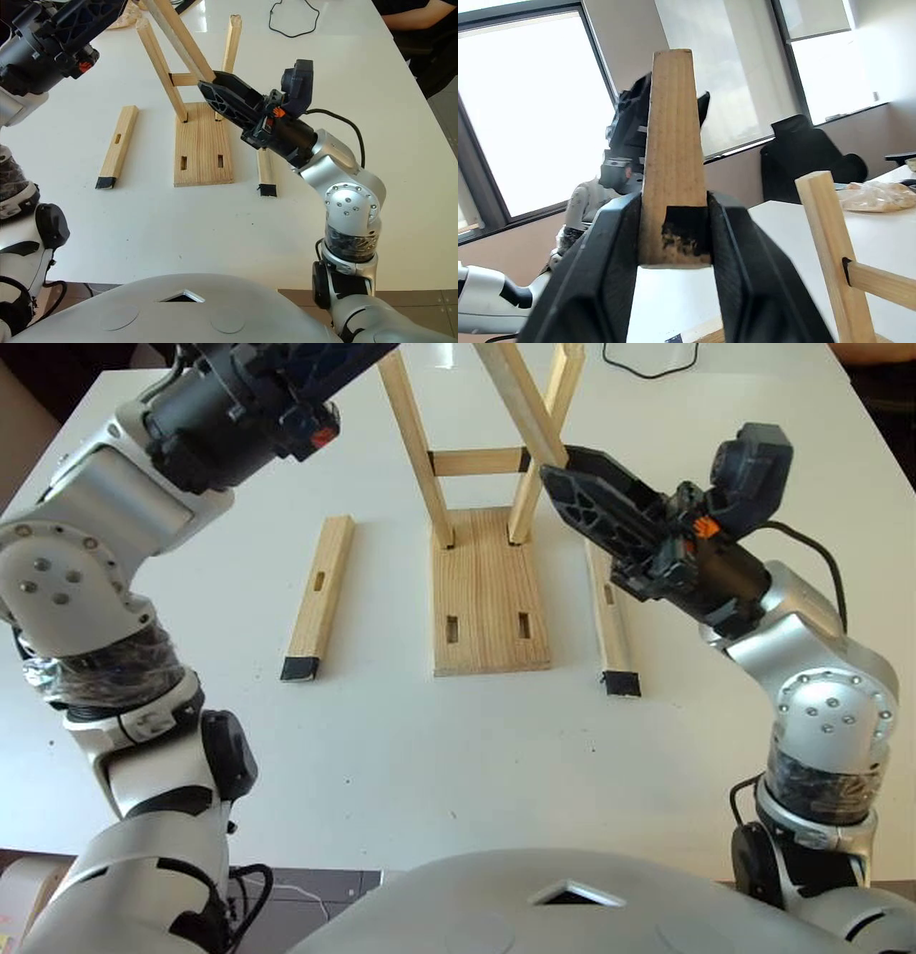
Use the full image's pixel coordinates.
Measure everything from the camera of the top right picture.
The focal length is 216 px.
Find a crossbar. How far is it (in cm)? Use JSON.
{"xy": [673, 143], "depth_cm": 11.0}
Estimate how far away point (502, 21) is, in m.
1.35
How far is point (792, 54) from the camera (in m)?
1.82
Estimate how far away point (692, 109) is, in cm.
12.2
